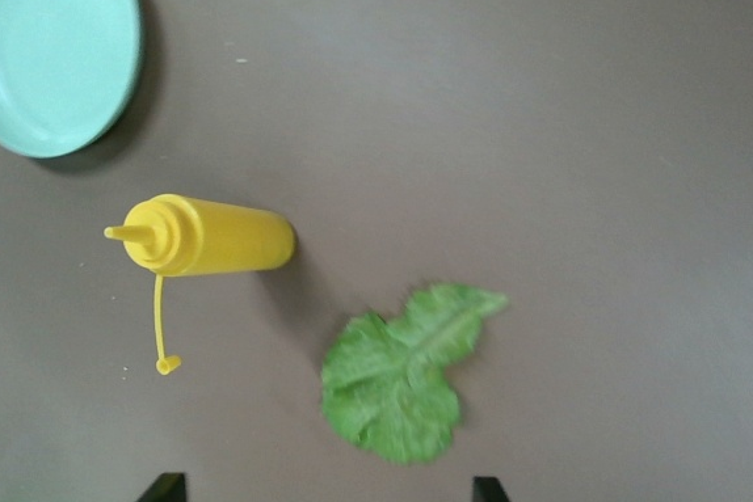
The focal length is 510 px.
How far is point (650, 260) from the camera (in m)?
0.345
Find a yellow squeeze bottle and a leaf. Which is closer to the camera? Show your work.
Yellow squeeze bottle: at (176, 236), depth ≈ 27.8 cm
Leaf: at (388, 397), depth ≈ 39.7 cm
Comparison: 27.8 < 39.7
Answer: yellow squeeze bottle
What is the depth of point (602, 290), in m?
0.355
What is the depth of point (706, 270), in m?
0.336
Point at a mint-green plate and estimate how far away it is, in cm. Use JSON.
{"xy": [45, 59], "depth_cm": 45.4}
